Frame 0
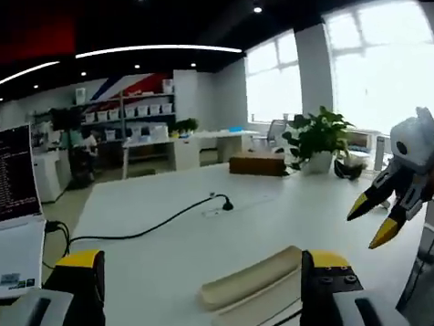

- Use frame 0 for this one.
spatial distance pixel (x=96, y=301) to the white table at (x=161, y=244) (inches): 17.8
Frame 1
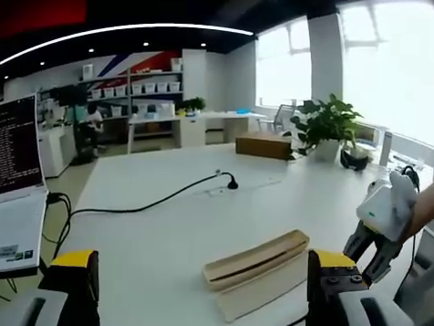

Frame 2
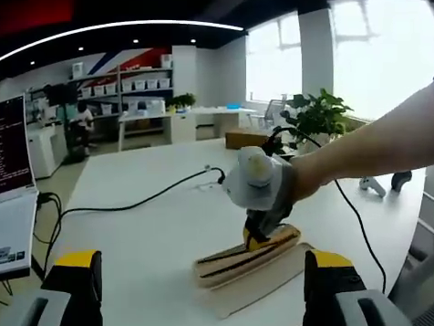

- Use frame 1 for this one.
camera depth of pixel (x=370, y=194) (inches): 7.2
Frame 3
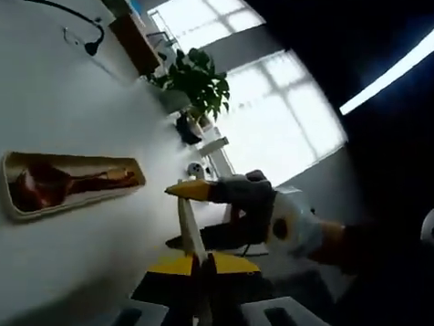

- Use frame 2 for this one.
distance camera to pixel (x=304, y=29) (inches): 95.5
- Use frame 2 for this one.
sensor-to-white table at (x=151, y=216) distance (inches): 18.7
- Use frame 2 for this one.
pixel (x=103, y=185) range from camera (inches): 25.0
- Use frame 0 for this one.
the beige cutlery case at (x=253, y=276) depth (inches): 13.2
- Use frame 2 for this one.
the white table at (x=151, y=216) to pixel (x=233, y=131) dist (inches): 28.5
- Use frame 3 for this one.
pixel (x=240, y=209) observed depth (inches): 10.4
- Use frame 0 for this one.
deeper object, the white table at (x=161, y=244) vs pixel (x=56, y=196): pixel (x=56, y=196)
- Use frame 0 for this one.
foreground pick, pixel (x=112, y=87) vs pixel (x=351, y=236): pixel (x=351, y=236)
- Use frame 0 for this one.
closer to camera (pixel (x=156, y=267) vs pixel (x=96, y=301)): pixel (x=96, y=301)
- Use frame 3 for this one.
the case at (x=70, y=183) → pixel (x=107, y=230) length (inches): 3.0
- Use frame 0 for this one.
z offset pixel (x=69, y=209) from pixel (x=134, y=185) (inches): 53.4
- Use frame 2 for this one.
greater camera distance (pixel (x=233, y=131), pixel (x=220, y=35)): pixel (x=220, y=35)
